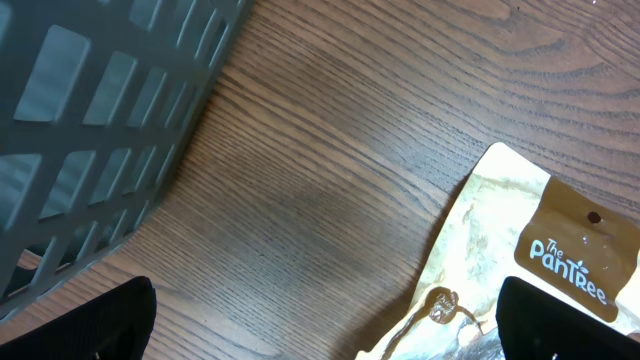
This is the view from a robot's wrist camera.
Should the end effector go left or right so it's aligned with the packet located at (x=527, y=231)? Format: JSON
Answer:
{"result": "right"}
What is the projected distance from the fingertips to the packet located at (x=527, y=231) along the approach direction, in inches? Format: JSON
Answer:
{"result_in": 3.8}
